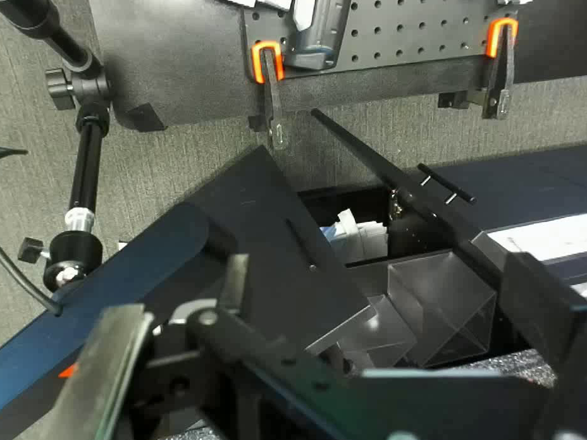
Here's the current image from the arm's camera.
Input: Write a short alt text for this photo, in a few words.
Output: Robot workspace with open drawer below table
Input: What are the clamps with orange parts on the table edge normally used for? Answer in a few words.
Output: Holding things firmly in place
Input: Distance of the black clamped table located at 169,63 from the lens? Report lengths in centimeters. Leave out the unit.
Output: 47.0
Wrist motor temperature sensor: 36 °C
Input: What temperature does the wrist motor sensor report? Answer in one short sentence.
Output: The wrist motor sensor reports 36 °C.
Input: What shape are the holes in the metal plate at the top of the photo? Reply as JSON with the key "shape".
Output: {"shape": "round"}
